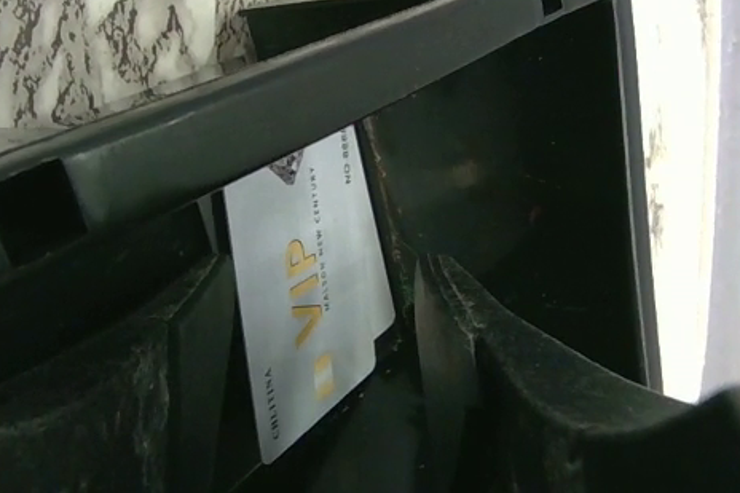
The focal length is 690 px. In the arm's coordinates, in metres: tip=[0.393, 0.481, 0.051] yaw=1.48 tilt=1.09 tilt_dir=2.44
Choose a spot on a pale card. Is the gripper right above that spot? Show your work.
Pale card: pixel (303, 319)
Spot straight below the gripper: (253, 254)
Gap right in the picture: about 0.017 m
Gap up in the picture: about -0.020 m
Picture right, in the arm's axes = (cos(yaw), sin(yaw)) = (cos(1.48), sin(1.48)) = (0.091, 0.996)
Picture up, in the arm's axes = (-sin(yaw), cos(yaw)) = (-0.996, 0.091)
Move = gap right * picture right + gap up * picture up = 0.017 * (0.091, 0.996) + (-0.020) * (-0.996, 0.091) = (0.021, 0.015) m
Target = tip + move = (0.393, 0.481) + (0.021, 0.015) = (0.414, 0.496) m
Distance to move = sqrt(0.021^2 + 0.015^2) = 0.026 m
Lined up (within 0.02 m)? 0.026 >= 0.02, so no
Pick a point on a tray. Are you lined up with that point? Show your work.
Tray: pixel (345, 98)
Spot straight below the gripper: (253, 254)
Gap right in the picture: about -0.042 m, after correcting for the viewing angle (in raw pixels, the point is right of the landing spot)
Gap up in the picture: about 0.033 m
Picture right, in the arm's axes = (cos(yaw), sin(yaw)) = (cos(1.48), sin(1.48)) = (0.091, 0.996)
Picture up, in the arm's axes = (-sin(yaw), cos(yaw)) = (-0.996, 0.091)
Move = gap right * picture right + gap up * picture up = -0.042 * (0.091, 0.996) + 0.033 * (-0.996, 0.091) = (-0.037, -0.039) m
Target = tip + move = (0.393, 0.481) + (-0.037, -0.039) = (0.356, 0.442) m
Distance to move = sqrt((-0.037)^2 + (-0.039)^2) = 0.054 m
Lined up (within 0.02 m)? 0.054 >= 0.02, so no
